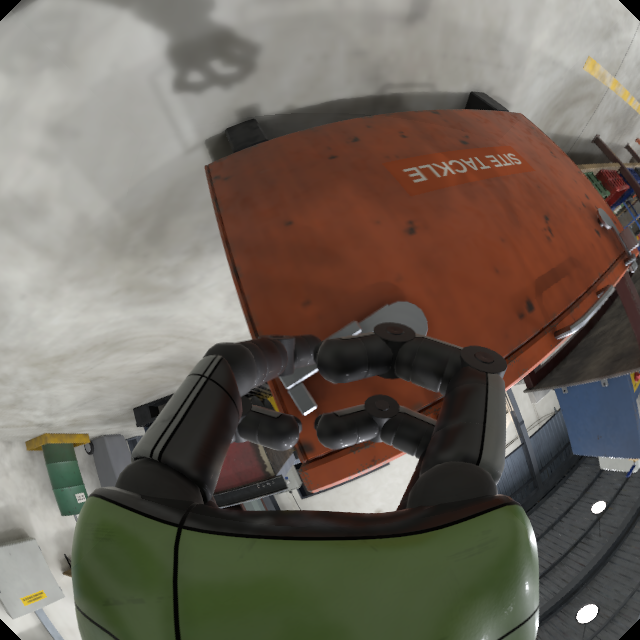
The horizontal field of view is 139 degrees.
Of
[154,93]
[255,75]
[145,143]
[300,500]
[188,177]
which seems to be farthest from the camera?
[300,500]

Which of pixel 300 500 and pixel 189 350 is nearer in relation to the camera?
pixel 189 350

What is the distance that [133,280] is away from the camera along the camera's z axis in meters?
0.60

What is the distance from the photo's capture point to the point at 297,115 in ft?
1.31

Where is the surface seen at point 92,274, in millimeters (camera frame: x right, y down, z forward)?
(-585, -117, 494)

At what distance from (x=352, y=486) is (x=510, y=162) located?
807.3cm

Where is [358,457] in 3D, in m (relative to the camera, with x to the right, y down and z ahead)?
(0.033, 0.117, 0.202)

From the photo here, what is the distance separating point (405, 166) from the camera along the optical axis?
0.999 feet

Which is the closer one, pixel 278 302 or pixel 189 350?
pixel 278 302

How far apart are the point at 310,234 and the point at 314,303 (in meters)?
0.08

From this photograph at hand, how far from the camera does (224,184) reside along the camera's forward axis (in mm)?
313

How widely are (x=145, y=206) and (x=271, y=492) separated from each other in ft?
5.22

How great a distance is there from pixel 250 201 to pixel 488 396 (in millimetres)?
321

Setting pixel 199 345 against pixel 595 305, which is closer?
pixel 595 305

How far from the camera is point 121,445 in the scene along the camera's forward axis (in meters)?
2.35

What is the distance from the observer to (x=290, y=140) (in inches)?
13.23

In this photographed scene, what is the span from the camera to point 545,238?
0.861 ft

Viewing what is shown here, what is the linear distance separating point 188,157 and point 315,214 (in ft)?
1.06

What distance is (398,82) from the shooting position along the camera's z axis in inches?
14.74

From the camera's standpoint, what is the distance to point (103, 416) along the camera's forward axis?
1.56 m

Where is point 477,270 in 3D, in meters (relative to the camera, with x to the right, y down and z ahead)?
(0.174, -0.055, 0.252)

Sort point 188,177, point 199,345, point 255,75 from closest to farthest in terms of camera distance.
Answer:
point 255,75 → point 188,177 → point 199,345

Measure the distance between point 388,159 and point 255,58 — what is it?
28.0cm
